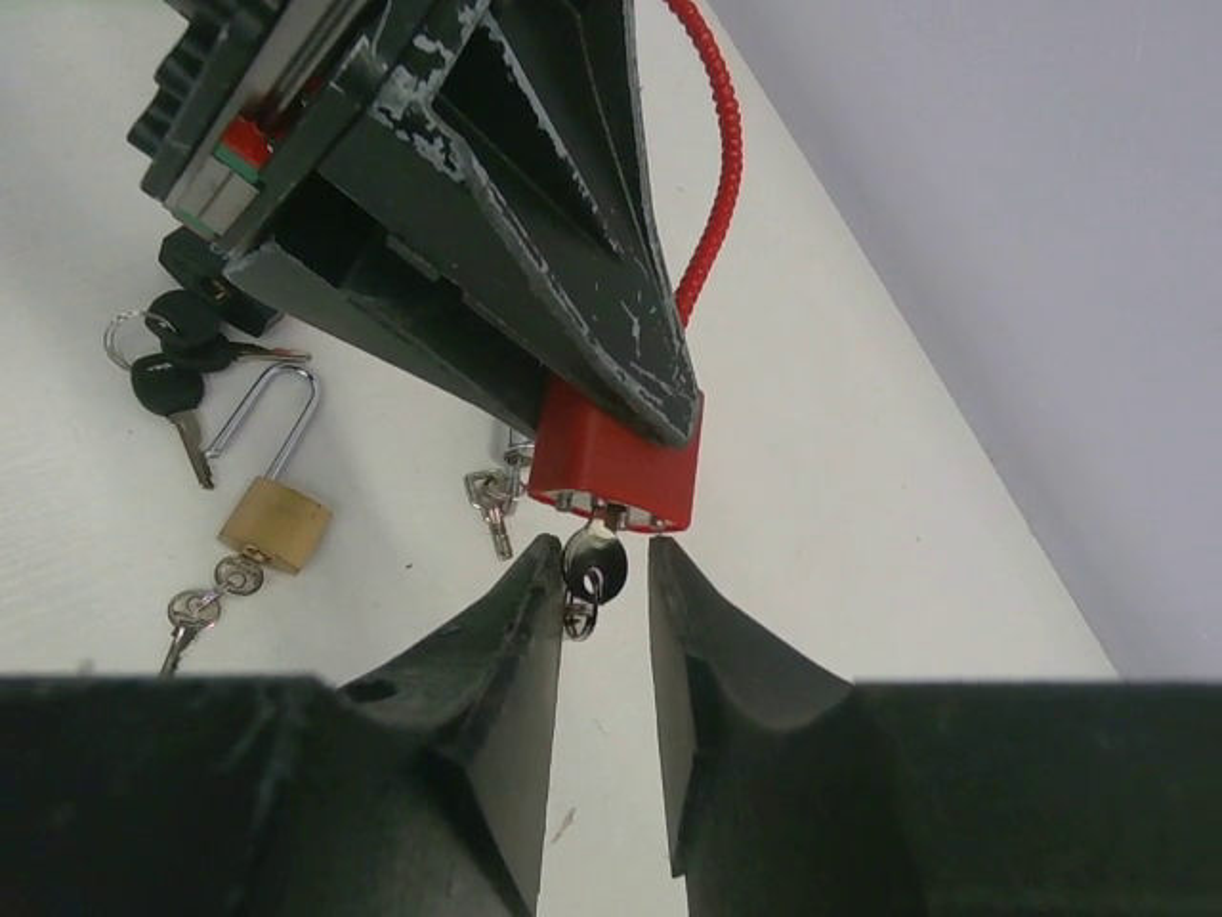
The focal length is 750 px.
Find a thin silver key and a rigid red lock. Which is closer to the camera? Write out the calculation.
Thin silver key: at (489, 495), depth ≈ 32.4 cm
Rigid red lock: at (592, 463), depth ≈ 13.5 cm
Comparison: 13.5 < 32.4
Closer: rigid red lock
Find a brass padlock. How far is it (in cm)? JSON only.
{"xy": [277, 526], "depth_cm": 26.3}
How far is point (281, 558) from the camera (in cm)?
26.1
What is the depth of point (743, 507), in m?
0.415
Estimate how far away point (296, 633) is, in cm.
26.5
